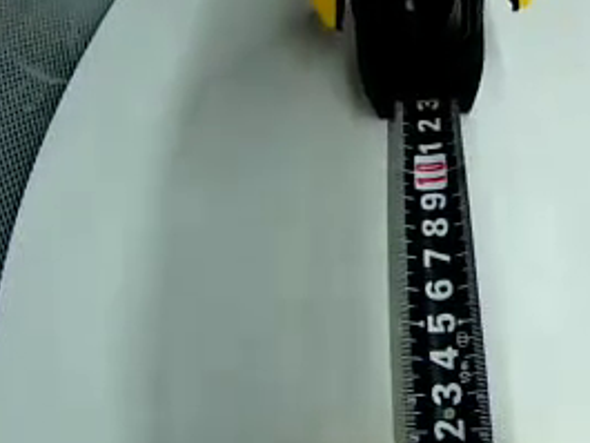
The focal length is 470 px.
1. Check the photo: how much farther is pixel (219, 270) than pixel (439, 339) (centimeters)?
4.8 centimetres
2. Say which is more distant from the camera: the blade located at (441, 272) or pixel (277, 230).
pixel (277, 230)
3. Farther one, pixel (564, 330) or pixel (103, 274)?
pixel (103, 274)
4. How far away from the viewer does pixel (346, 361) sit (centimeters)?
13.9 centimetres
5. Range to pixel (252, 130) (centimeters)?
19.2 centimetres
